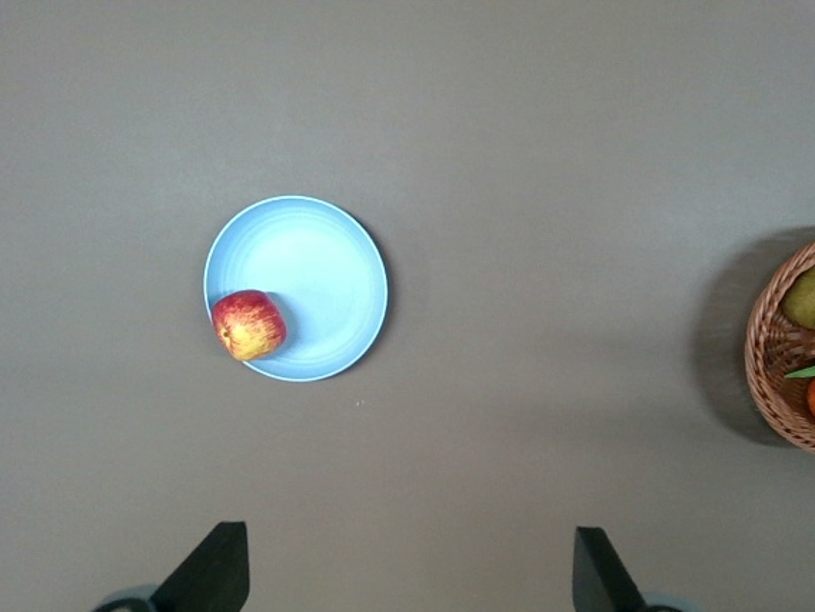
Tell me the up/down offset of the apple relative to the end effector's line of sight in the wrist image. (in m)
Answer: up 0.051 meters
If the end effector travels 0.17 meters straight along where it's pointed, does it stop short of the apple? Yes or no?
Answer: yes
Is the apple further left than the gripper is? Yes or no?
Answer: yes
